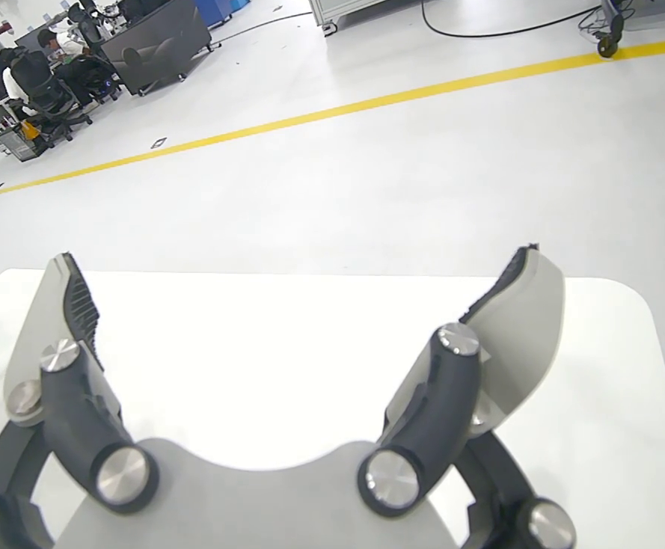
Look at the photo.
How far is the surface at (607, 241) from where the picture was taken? 961 mm.
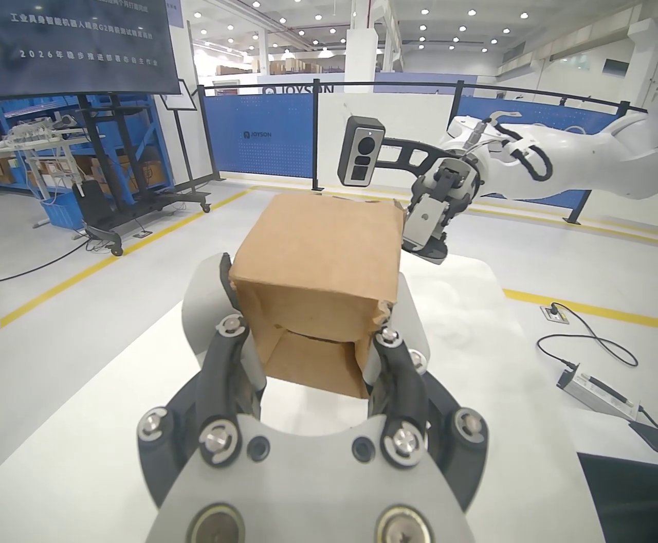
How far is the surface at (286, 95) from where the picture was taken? 2650 mm.
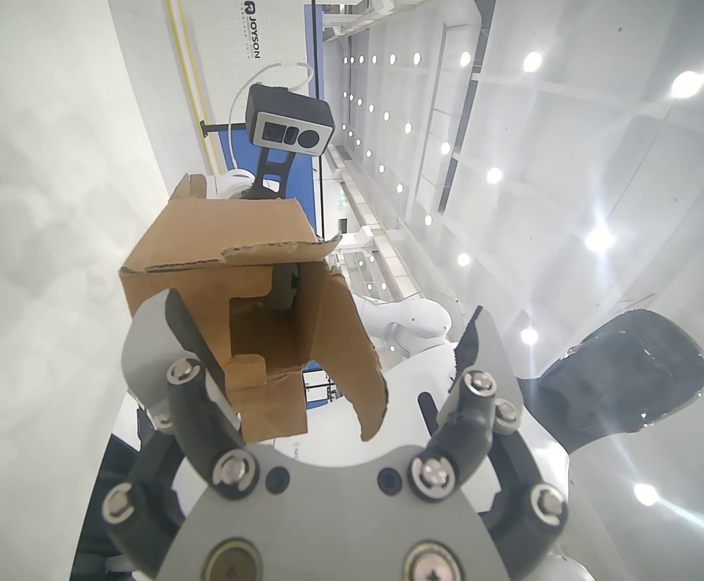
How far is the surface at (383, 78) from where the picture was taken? 5871 mm.
